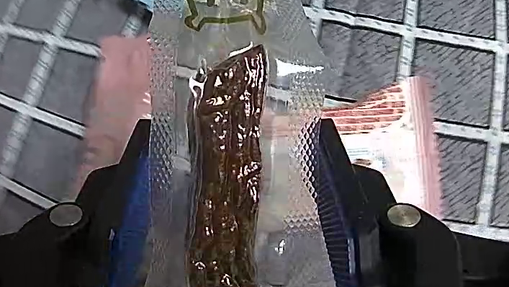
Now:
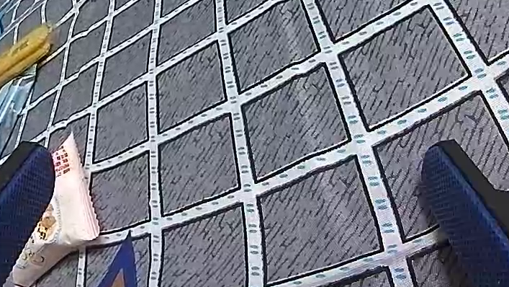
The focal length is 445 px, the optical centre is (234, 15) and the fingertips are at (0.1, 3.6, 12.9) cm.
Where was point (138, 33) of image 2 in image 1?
out of view
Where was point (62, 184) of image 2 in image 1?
[394, 135]
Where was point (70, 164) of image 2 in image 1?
[406, 113]
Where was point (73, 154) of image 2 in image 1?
[409, 99]
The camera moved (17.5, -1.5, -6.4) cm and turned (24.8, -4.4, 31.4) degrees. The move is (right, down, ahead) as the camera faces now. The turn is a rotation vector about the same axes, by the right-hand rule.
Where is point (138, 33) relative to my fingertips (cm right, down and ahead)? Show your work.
Same point in image 1: out of view, so can't triangulate
Estimated depth ≈ 25.0 cm
Right of the camera = (x - centre x) · depth / focal length = (138 - 234) · 25.0 / 445 = -5.4 cm
Down from the camera = (y - centre y) · depth / focal length = (33 - 15) · 25.0 / 445 = 1.0 cm
From the fingertips = (right, down, depth) - fingertips = (-5.4, 1.0, 25.0) - (0.1, 3.6, 12.9) = (-5.5, -2.6, 12.1) cm
Between the fingers? no
